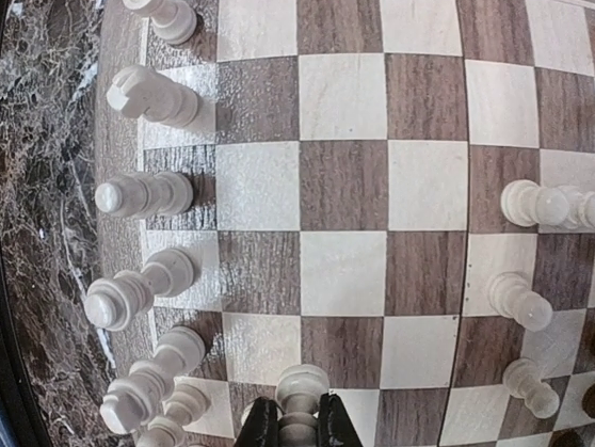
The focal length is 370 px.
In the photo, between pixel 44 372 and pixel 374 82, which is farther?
pixel 44 372

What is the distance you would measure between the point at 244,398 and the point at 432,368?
7.5 centimetres

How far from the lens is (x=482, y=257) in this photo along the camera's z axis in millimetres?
117

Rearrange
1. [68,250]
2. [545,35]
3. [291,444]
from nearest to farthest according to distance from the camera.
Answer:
1. [291,444]
2. [545,35]
3. [68,250]

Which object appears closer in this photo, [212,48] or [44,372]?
[212,48]

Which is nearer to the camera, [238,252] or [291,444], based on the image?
[291,444]

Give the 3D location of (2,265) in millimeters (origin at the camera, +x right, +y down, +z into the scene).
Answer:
(-183, 25, 175)

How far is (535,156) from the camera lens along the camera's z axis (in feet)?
0.36

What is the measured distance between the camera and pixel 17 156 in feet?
0.54

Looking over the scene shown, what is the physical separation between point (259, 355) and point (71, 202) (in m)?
0.12

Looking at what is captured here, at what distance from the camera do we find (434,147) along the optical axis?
116 mm

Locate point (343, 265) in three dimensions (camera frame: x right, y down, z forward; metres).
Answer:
(0.016, 0.014, 0.124)

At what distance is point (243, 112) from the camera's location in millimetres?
122

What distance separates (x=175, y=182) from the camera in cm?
11.9

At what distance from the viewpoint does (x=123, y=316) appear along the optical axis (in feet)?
0.29

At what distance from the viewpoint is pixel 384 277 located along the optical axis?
0.12 meters

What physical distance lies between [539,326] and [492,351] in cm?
3.4

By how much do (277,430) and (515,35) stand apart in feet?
0.48

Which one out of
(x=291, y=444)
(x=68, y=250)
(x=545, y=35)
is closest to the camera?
(x=291, y=444)

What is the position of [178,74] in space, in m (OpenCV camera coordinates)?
(-0.044, -0.056, 0.124)

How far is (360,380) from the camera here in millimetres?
128

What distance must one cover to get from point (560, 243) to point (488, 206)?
0.04 m

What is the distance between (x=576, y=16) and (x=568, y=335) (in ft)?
0.42
